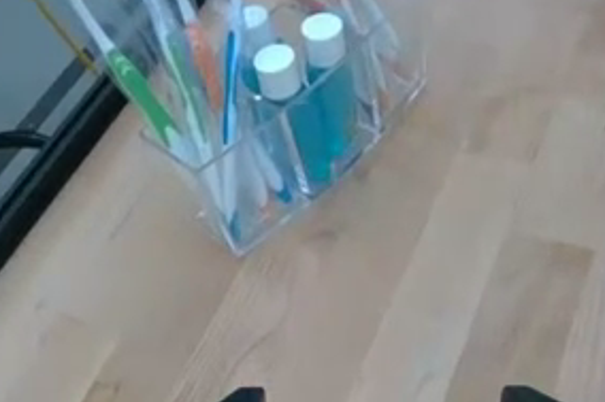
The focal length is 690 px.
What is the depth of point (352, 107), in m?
0.411
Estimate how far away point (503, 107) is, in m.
0.444
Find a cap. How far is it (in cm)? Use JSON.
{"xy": [278, 69], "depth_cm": 36.3}
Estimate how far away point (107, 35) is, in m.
0.350
